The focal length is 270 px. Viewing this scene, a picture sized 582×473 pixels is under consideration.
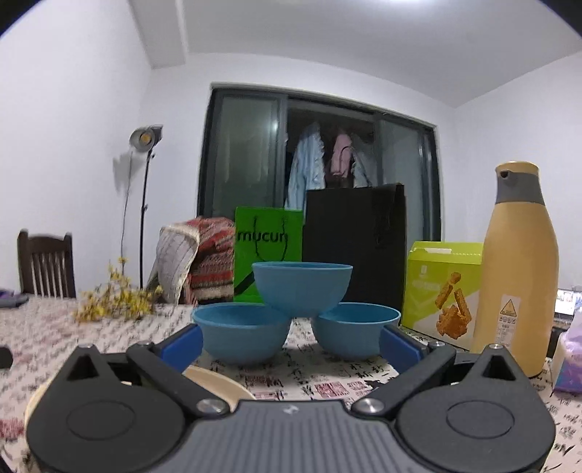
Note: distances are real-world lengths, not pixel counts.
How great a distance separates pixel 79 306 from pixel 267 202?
179.8 cm

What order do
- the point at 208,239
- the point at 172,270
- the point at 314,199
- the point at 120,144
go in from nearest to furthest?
the point at 314,199 → the point at 172,270 → the point at 208,239 → the point at 120,144

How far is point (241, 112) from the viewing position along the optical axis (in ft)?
6.941

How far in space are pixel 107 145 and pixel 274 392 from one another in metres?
1.887

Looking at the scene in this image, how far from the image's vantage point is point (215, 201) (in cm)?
212.2

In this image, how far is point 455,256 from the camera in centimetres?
45.0

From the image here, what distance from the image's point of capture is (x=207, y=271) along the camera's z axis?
117.6 cm

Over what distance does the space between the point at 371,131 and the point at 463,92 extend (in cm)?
126.2

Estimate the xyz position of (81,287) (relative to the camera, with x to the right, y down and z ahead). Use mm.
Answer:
(-1212, 145, 1207)

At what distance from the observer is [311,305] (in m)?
0.360

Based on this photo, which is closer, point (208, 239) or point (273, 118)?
point (208, 239)

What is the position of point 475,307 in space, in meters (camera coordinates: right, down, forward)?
(0.322, 0.079, 0.393)

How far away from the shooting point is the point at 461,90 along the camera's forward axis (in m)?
2.116

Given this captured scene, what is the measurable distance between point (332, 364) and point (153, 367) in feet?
1.152

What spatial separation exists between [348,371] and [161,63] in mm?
2735

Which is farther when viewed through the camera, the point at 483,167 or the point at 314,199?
the point at 483,167

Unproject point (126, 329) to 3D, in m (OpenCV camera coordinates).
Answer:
(-0.344, 0.138, 0.472)

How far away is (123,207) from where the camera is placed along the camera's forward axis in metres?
1.771

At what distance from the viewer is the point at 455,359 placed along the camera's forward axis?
0.264 feet

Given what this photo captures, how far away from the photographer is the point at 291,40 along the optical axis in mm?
1787

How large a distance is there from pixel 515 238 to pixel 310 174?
2669mm

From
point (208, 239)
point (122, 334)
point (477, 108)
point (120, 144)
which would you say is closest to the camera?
point (122, 334)

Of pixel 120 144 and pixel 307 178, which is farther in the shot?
pixel 307 178
